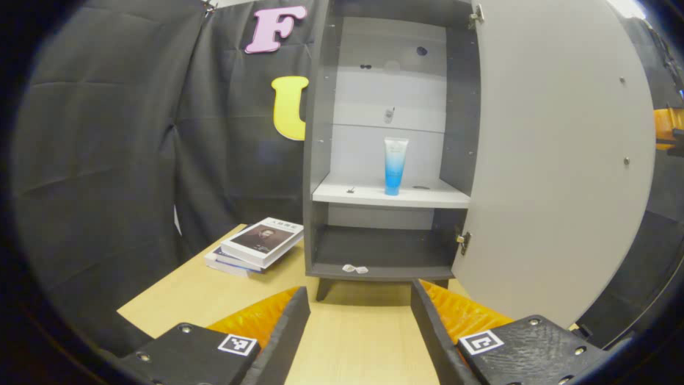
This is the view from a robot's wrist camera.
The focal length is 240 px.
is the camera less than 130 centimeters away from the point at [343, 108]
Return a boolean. true
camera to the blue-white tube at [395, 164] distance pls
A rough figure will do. 51 centimeters
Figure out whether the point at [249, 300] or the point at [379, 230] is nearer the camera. the point at [249, 300]
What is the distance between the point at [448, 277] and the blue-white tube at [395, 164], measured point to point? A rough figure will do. 35 centimeters
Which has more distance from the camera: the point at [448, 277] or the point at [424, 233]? the point at [424, 233]
